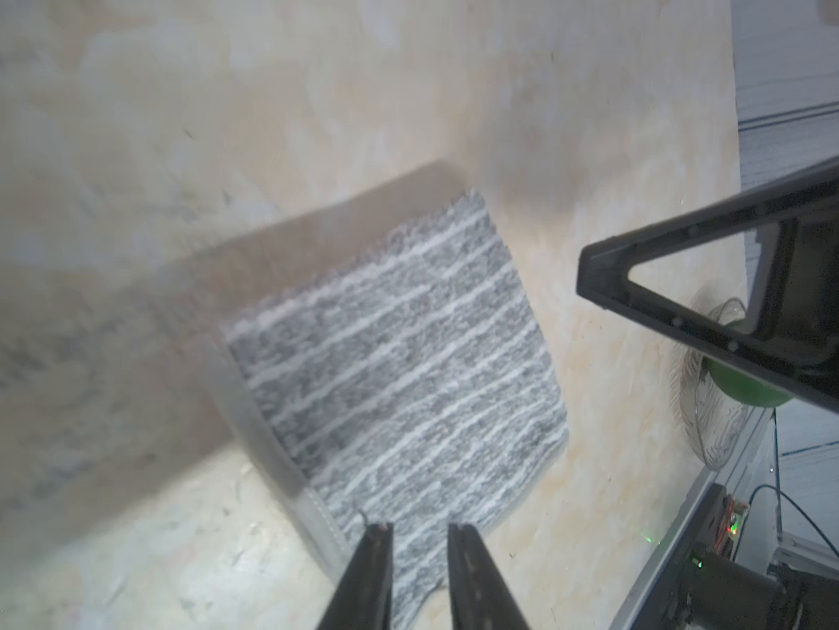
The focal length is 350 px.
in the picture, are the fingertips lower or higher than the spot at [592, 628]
higher

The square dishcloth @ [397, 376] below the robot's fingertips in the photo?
no

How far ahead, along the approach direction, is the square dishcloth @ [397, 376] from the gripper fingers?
approx. 4.1 centimeters

